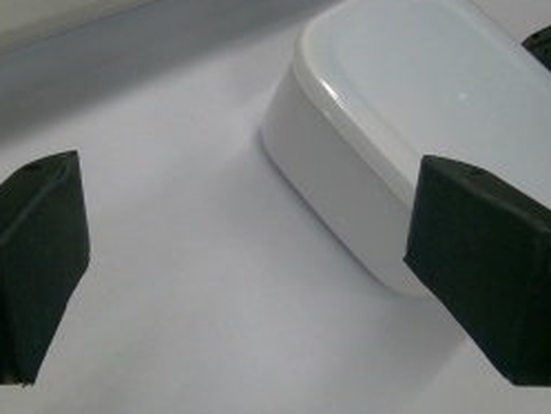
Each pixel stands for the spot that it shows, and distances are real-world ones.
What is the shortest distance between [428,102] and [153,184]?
4.66 inches

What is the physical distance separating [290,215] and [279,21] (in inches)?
5.10

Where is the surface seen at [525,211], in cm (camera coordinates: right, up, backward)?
(4.1, -0.1, -8.5)

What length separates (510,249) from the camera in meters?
0.085

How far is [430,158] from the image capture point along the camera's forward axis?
0.351 feet

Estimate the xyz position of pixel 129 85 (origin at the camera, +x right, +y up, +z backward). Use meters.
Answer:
(-0.072, 0.060, -0.228)

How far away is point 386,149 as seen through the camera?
177 millimetres

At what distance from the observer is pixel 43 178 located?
3.42 inches

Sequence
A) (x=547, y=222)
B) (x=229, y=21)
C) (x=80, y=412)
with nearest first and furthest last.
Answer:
1. (x=547, y=222)
2. (x=80, y=412)
3. (x=229, y=21)

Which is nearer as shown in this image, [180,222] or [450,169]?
[450,169]

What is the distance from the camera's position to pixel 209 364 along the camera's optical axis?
0.183 metres

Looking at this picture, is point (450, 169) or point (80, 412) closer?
point (450, 169)

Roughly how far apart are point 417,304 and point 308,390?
0.070 metres

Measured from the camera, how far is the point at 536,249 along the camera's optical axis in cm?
8.0

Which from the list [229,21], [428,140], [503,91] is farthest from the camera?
[229,21]

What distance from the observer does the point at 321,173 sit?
0.206 m

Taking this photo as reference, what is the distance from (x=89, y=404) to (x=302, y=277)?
100 millimetres

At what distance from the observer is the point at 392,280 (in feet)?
0.710

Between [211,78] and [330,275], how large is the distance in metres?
0.117

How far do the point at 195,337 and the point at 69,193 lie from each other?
108 mm

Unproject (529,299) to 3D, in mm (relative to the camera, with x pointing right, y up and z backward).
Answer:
(40, -15, -82)

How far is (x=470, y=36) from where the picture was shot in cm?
22.8

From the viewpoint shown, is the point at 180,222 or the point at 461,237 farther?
the point at 180,222
